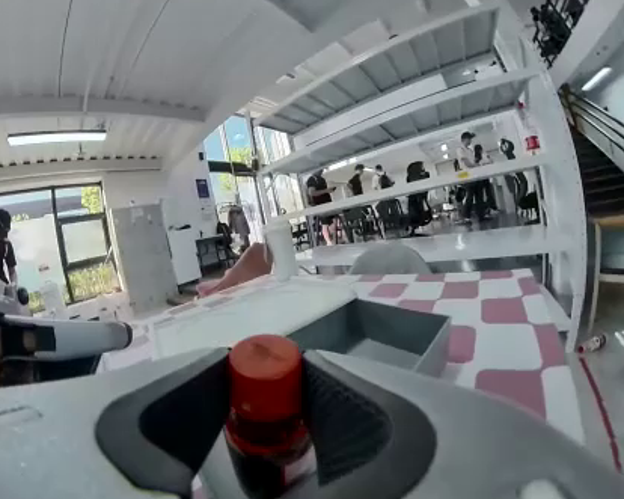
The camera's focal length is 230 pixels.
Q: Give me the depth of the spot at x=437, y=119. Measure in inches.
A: 54.2
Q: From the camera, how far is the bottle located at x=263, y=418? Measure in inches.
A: 3.4
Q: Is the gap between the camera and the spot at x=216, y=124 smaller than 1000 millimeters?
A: no
